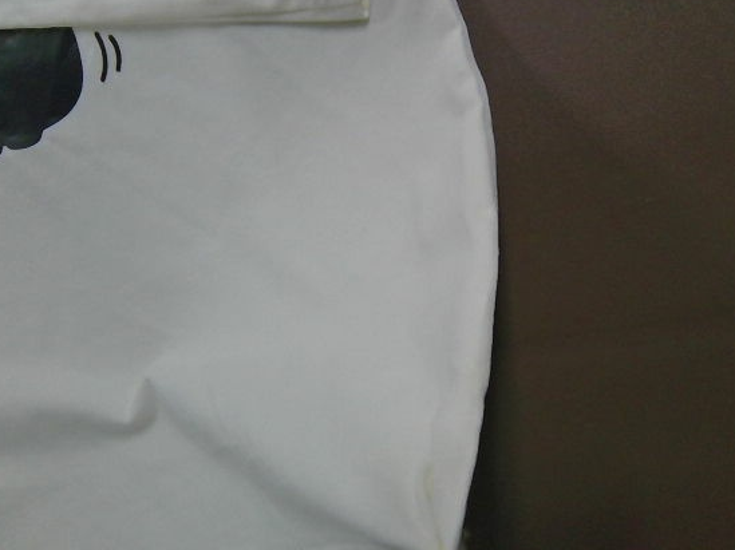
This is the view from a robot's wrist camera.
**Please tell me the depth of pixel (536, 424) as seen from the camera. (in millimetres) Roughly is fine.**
~252 mm

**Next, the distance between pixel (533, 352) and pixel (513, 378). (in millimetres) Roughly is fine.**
~13 mm

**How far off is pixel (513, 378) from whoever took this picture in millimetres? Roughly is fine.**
~251 mm

